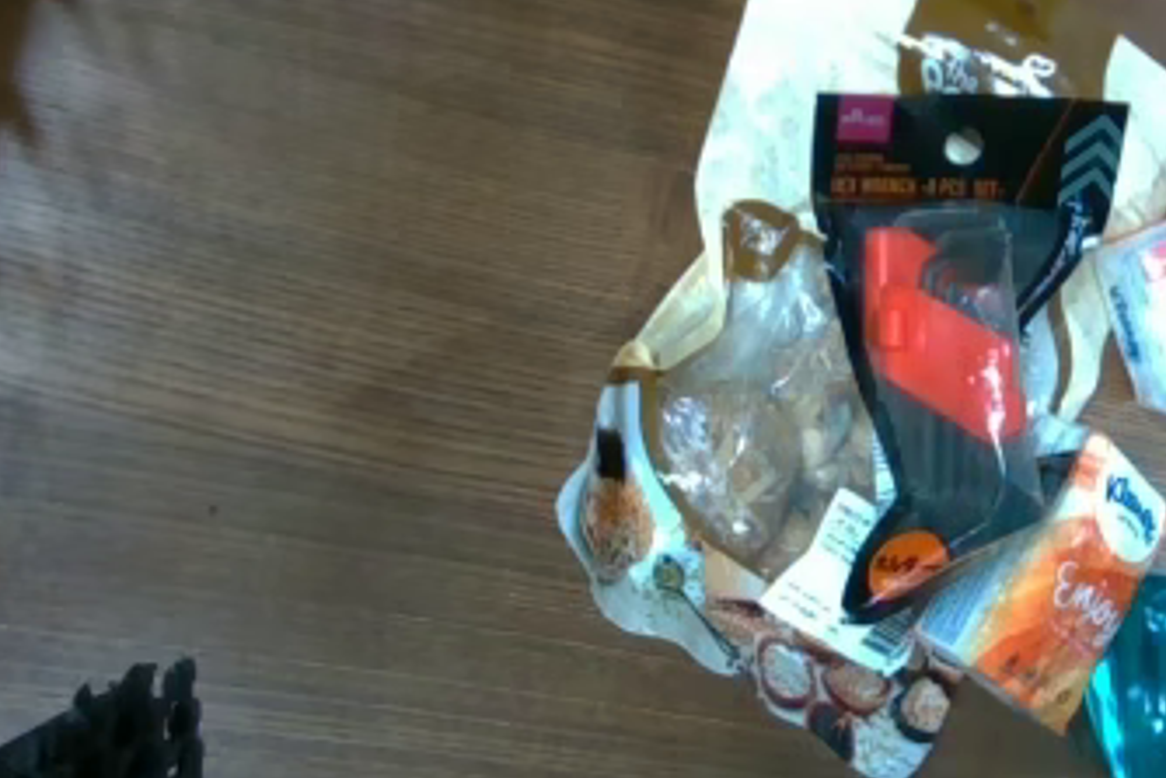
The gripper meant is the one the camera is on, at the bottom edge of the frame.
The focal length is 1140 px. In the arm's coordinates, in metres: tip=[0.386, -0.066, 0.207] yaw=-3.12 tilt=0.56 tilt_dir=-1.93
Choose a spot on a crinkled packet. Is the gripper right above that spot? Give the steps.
Crinkled packet: pixel (720, 493)
Where the gripper would land: (544, 526)
Gap right in the picture ~ 0.042 m
Gap up in the picture ~ 0.011 m
Picture right, in the arm's axes = (cos(yaw), sin(yaw)) = (cos(-3.12), sin(-3.12)) = (-1.000, -0.022)
Picture up, in the arm's axes = (-sin(yaw), cos(yaw)) = (0.022, -1.000)
Move = gap right * picture right + gap up * picture up = 0.042 * (-1.000, -0.022) + 0.011 * (0.022, -1.000) = (-0.042, -0.012) m
Goal = tip + move = (0.386, -0.066) + (-0.042, -0.012) = (0.344, -0.078) m
Length of the move = sqrt((-0.042)**2 + (-0.012)**2) = 0.044 m
Lined up (within 0.02 m)? 0.044 >= 0.02, so no
